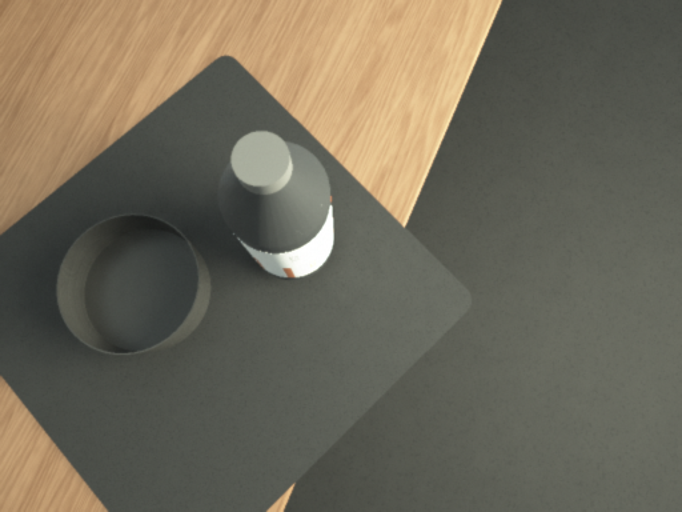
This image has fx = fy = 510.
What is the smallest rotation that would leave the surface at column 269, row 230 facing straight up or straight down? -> 59 deg
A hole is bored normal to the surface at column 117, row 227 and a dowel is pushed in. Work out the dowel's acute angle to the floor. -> 3 deg
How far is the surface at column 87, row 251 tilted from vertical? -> 3 deg
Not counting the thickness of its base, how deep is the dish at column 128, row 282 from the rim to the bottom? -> 0.036 m
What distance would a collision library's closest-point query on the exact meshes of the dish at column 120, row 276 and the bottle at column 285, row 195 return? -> 0.038 m
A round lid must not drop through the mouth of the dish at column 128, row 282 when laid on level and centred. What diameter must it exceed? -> 0.105 m
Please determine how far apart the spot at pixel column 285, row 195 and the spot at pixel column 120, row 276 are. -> 0.210 m
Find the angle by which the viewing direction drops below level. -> 78 deg
